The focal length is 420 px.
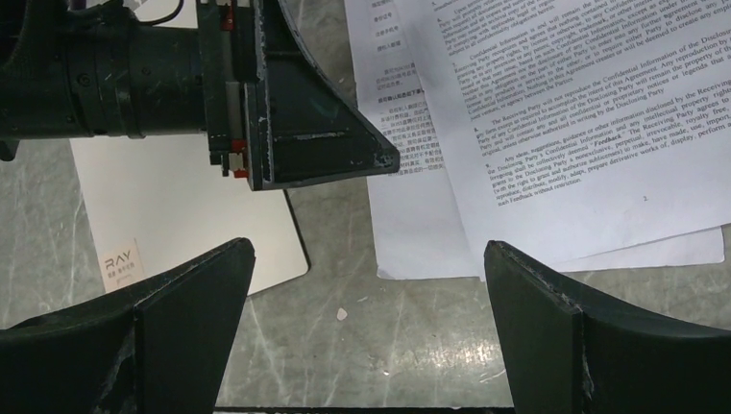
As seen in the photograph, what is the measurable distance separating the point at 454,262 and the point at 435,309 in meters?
0.037

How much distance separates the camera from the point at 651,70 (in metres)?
0.227

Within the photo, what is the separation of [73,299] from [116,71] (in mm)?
415

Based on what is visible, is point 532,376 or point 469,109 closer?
point 532,376

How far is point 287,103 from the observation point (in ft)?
0.668

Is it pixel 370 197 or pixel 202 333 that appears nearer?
pixel 202 333

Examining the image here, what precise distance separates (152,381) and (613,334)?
90 millimetres

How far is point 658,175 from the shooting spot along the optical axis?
228mm

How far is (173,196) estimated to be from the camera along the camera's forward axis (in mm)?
399

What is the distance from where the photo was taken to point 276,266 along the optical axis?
0.352 m

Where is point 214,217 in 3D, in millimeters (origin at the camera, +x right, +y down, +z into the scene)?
(-135, 9, 379)

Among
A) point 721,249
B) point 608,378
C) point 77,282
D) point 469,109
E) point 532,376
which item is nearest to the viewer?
point 608,378

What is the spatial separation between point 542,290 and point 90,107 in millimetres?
211

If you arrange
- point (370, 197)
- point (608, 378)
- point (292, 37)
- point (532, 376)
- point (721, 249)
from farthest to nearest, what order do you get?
1. point (370, 197)
2. point (721, 249)
3. point (292, 37)
4. point (532, 376)
5. point (608, 378)

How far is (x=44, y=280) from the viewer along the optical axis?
527mm

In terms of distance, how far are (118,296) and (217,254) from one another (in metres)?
0.034

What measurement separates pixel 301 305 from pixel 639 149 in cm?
26.7

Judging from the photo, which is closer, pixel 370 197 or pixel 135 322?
pixel 135 322

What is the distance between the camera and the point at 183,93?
20.9 cm

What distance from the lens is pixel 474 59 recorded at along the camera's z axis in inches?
10.77

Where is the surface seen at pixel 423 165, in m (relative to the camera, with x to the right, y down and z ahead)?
(0.041, -0.029, 0.293)

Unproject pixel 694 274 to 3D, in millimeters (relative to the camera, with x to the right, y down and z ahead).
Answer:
(183, 37, 222)

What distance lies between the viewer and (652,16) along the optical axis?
0.741ft
